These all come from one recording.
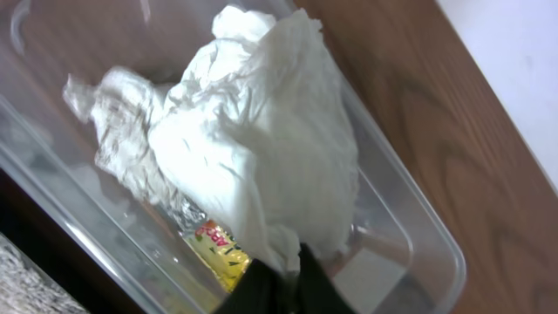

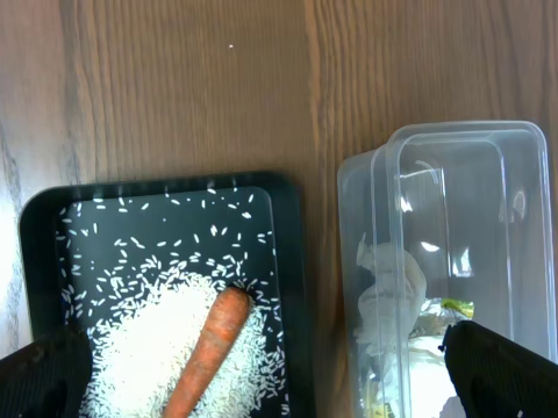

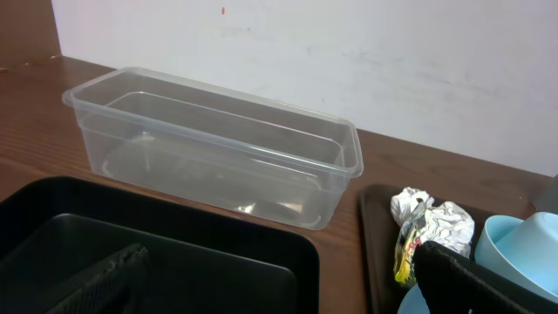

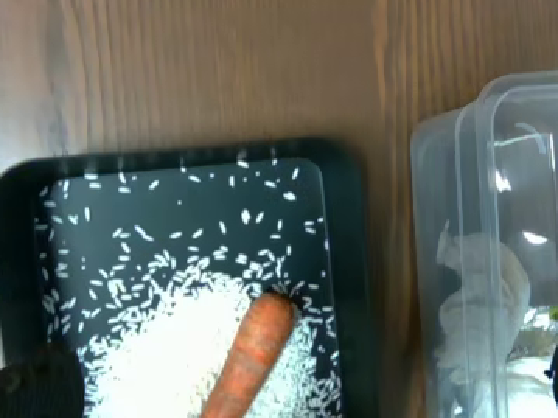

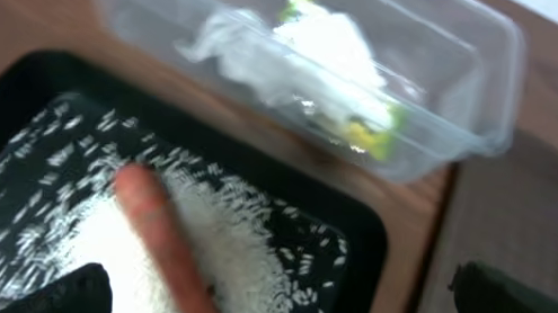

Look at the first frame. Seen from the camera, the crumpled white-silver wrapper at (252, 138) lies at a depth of 89 mm.
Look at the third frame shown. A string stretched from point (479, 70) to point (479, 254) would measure 368 mm.
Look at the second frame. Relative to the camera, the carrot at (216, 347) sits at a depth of 282 mm.
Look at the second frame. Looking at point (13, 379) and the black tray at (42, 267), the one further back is the black tray at (42, 267).
